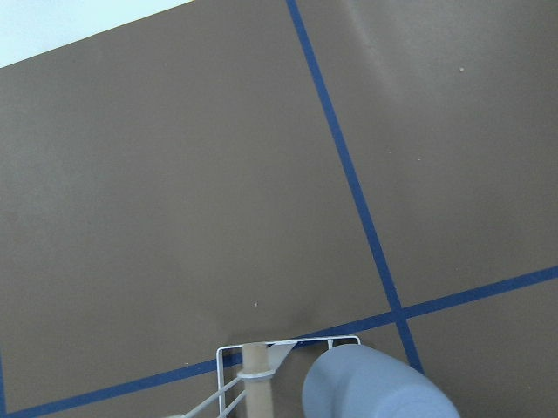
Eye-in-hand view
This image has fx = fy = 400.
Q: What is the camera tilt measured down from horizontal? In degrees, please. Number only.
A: 75
